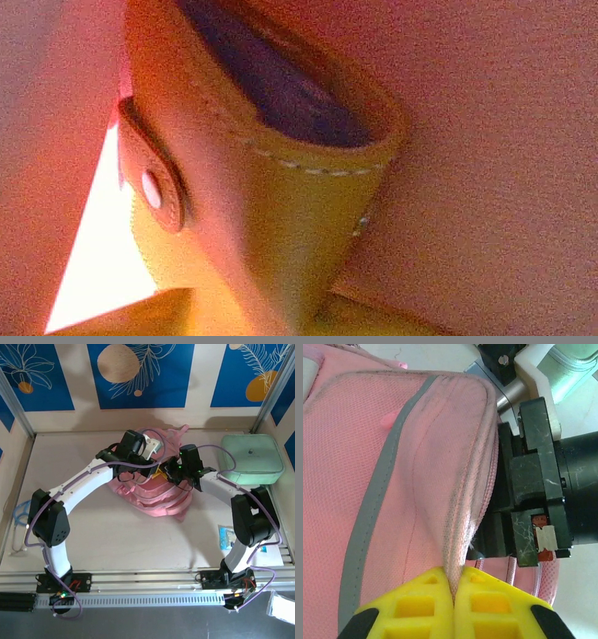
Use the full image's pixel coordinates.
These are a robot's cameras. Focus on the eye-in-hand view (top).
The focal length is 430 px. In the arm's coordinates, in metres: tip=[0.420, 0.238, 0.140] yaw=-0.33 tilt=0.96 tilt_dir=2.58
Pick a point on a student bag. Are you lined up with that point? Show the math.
Student bag: pixel (488, 57)
Where the gripper would land if lowered straight down: (251, 309)
Gap right in the image ≈ 0.036 m
Gap up in the image ≈ 0.056 m
Image right, in the arm's axes = (cos(yaw), sin(yaw)) = (cos(-0.33), sin(-0.33)) = (0.946, -0.324)
Image up, in the arm's axes = (-sin(yaw), cos(yaw)) = (0.324, 0.946)
Move = gap right × image right + gap up × image up = 0.036 × (0.946, -0.324) + 0.056 × (0.324, 0.946) = (0.052, 0.041) m
Goal = tip + move = (0.420, 0.238) + (0.052, 0.041) = (0.472, 0.279) m
Distance to move = √(0.052² + 0.041²) = 0.066 m
Lined up (within 0.02 m)? 0.066 ≥ 0.02, so no
